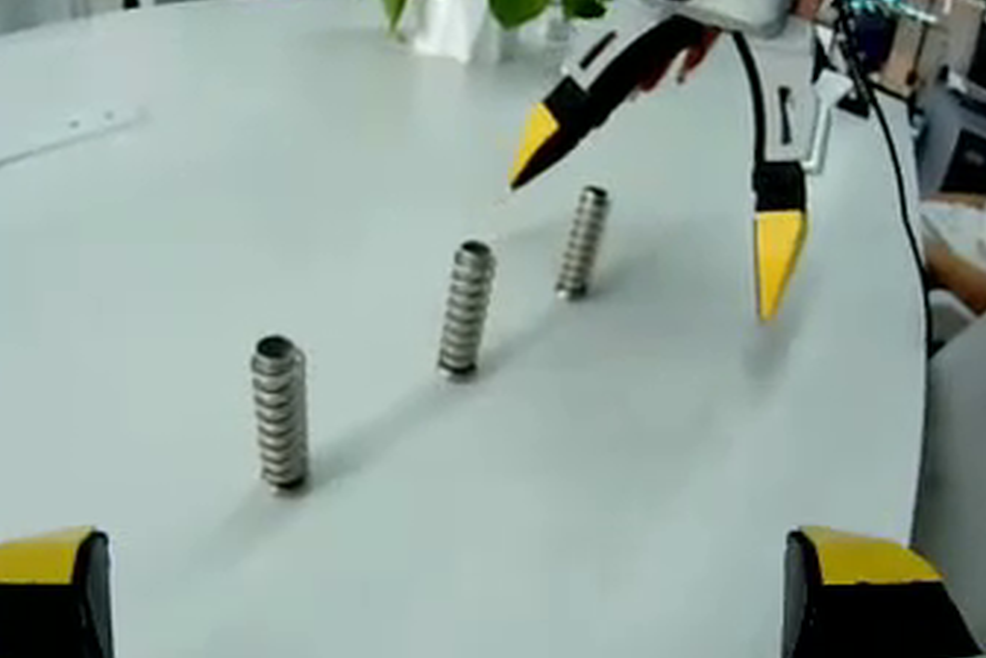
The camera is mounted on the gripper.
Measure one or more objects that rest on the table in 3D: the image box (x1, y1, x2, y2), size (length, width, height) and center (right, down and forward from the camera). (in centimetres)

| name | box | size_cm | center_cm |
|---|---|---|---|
| metal spring | [249, 335, 308, 494] | [1.3, 1.2, 5.8] | [-6.3, 3.1, 17.8] |

